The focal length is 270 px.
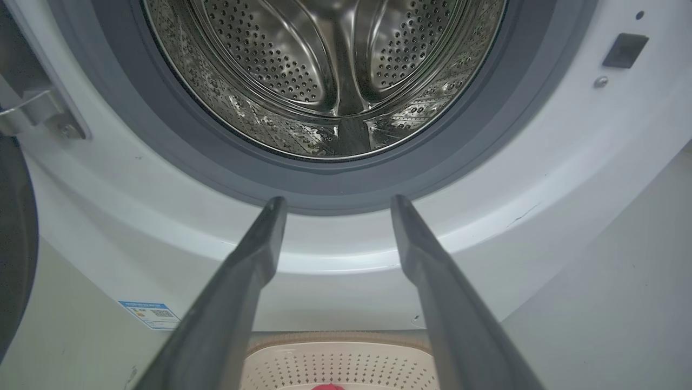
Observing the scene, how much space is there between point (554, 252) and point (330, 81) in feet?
1.59

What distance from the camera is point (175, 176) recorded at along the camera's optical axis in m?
0.24

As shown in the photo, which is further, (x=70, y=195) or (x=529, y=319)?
(x=529, y=319)

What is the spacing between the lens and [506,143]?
0.22m

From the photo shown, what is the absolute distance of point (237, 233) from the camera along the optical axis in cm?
29.0

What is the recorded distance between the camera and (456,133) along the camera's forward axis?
0.786 ft

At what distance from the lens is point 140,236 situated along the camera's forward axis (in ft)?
0.86

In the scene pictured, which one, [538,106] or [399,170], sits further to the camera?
[399,170]

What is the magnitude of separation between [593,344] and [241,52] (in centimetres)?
87.5

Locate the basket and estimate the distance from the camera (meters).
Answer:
(340, 362), 0.368 meters

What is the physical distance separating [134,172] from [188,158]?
56 millimetres

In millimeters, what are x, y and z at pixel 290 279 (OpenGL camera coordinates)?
(-63, -110, -318)

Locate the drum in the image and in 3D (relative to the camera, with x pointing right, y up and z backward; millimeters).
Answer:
[324,71], at (-38, 241, -549)

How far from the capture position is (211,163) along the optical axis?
9.02 inches

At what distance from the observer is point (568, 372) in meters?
0.43

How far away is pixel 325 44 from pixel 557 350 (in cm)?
70.8

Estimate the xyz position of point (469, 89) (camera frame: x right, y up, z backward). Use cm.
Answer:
(11.9, 9.2, -24.8)

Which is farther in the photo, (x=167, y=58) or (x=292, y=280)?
(x=292, y=280)

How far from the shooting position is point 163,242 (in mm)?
267
